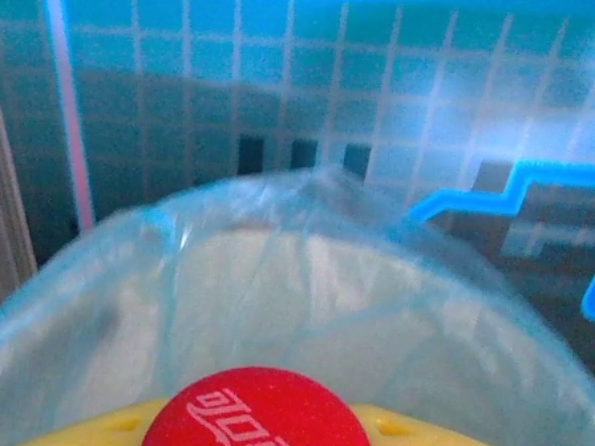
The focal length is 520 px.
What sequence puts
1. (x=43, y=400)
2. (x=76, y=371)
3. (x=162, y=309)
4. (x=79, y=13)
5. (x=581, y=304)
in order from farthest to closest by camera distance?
(x=581, y=304) → (x=79, y=13) → (x=162, y=309) → (x=76, y=371) → (x=43, y=400)

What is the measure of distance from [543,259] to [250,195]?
316 mm

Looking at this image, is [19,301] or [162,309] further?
[162,309]

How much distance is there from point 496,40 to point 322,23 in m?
0.123

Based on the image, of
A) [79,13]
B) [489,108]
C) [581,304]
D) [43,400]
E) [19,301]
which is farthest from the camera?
[581,304]

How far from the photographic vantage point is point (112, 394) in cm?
26.4

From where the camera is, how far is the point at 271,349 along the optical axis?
0.996ft

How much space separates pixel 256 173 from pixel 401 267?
0.640 feet

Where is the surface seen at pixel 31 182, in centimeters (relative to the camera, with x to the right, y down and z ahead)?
(-23.7, -3.6, 44.1)

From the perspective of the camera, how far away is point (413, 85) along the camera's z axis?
39.8 cm

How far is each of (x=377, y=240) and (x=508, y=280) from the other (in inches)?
10.09

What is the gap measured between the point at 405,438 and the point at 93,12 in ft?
1.264

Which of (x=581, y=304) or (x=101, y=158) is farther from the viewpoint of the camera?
(x=581, y=304)

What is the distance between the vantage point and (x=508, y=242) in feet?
1.533

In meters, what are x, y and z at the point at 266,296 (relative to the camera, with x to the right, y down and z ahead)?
(-0.018, 0.042, 0.296)

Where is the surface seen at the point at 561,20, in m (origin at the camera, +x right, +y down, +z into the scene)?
(0.179, -0.138, 0.374)

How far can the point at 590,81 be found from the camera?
39.6 cm

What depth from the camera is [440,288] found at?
0.872 ft

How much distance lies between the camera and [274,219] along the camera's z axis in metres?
0.286

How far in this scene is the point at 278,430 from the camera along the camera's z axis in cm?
6.5

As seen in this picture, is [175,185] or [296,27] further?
[175,185]

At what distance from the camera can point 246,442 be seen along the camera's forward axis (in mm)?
63

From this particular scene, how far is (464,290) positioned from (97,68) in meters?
0.310
